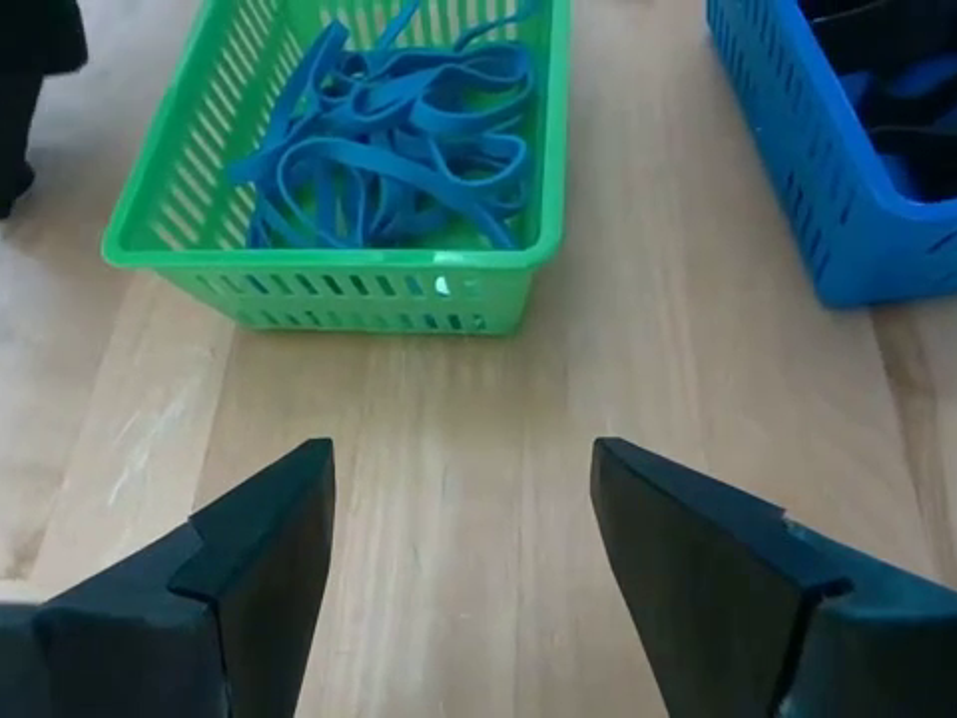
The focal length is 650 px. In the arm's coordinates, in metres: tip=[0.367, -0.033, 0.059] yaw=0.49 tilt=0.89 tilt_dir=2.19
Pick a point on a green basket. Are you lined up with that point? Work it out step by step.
Green basket: at (441, 288)
Going straight down, the gripper lands at: (485, 567)
Gap right in the picture ~ -0.004 m
Gap up in the picture ~ 0.058 m
Picture right, in the arm's axes = (cos(yaw), sin(yaw)) = (cos(0.49), sin(0.49)) = (0.882, 0.471)
Picture up, in the arm's axes = (-sin(yaw), cos(yaw)) = (-0.471, 0.882)
Move = gap right * picture right + gap up * picture up = -0.004 * (0.882, 0.471) + 0.058 * (-0.471, 0.882) = (-0.031, 0.049) m
Goal = tip + move = (0.367, -0.033) + (-0.031, 0.049) = (0.336, 0.016) m
Distance to move = sqrt((-0.031)**2 + 0.049**2) = 0.058 m
Lined up (within 0.02 m)? 0.058 >= 0.02, so no
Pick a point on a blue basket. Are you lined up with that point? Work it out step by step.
Blue basket: at (892, 248)
Going straight down, the gripper lands at: (485, 567)
Gap right in the picture ~ 0.094 m
Gap up in the picture ~ 0.052 m
Picture right, in the arm's axes = (cos(yaw), sin(yaw)) = (cos(0.49), sin(0.49)) = (0.882, 0.471)
Picture up, in the arm's axes = (-sin(yaw), cos(yaw)) = (-0.471, 0.882)
Move = gap right * picture right + gap up * picture up = 0.094 * (0.882, 0.471) + 0.052 * (-0.471, 0.882) = (0.058, 0.090) m
Goal = tip + move = (0.367, -0.033) + (0.058, 0.090) = (0.425, 0.057) m
Distance to move = sqrt(0.058**2 + 0.090**2) = 0.107 m
Lined up (within 0.02 m)? 0.107 >= 0.02, so no
